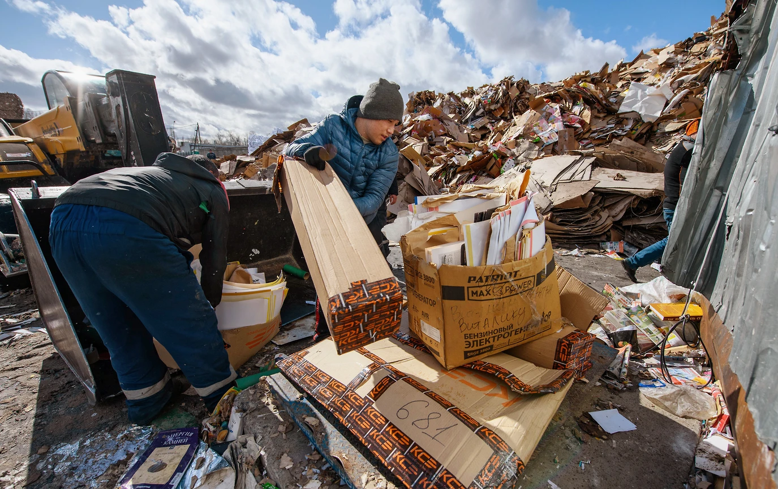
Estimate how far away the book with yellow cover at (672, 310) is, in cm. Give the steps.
Opposite edges: (650, 310), (702, 310)
Physical size ≈ 37.2 cm
Apparent size = 702 − 650 = 52 px
Focal length ≈ 320 px
Depth = focal length × physical size / apparent size = 320 × 37.2 / 52 = 228.9 cm
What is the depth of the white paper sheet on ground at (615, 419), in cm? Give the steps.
Opposite edges: (589, 413), (636, 428)
Physical size ≈ 24.5 cm
Apparent size = √((636 − 589)² + (428 − 413)²) = 49 px
Depth = focal length × physical size / apparent size = 320 × 24.5 / 49 = 160.0 cm
